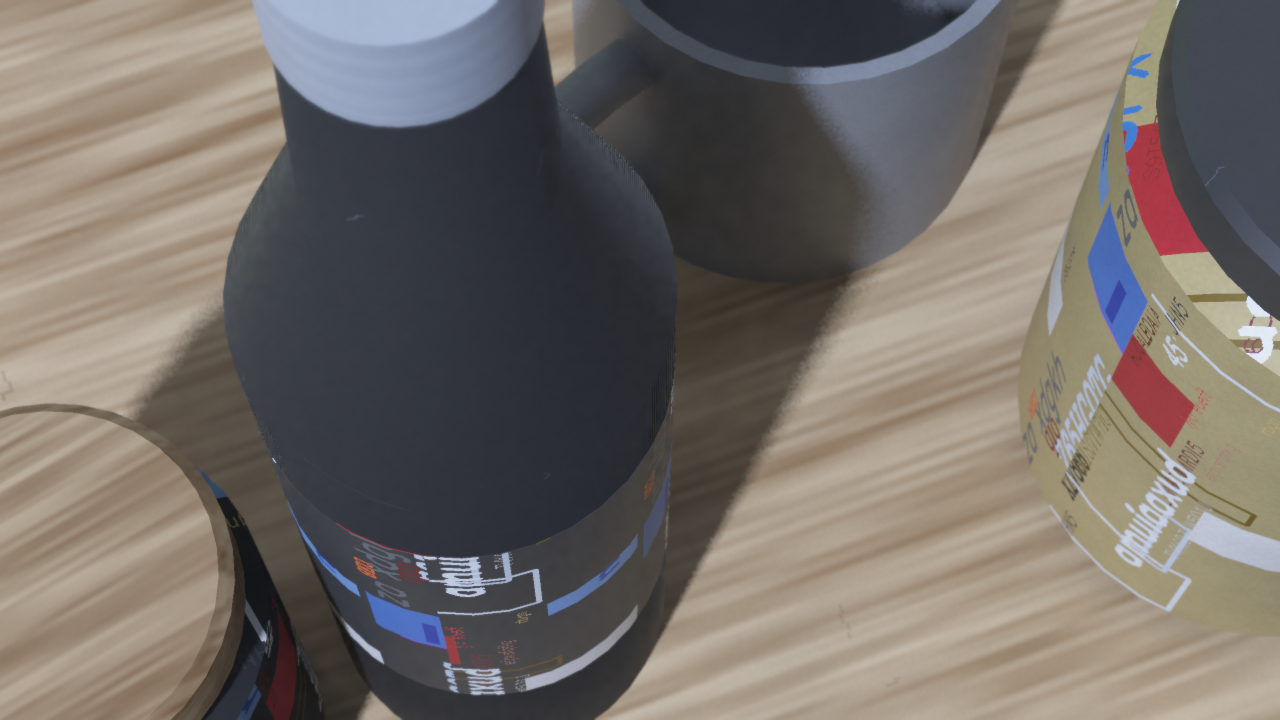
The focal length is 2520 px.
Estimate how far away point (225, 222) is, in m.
0.488
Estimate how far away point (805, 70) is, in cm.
40.9
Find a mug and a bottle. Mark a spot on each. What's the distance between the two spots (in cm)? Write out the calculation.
Mug: at (790, 133), depth ≈ 42.5 cm
Bottle: at (459, 358), depth ≈ 30.1 cm
Offset in the image plane ≈ 6.0 cm
Depth offset = 42.5 − 30.1 = 12.4 cm
Total distance = √(offset in the image plane² + depth offset²) = √(6.0² + 12.4²) = 13.8 cm
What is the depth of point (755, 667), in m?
0.455
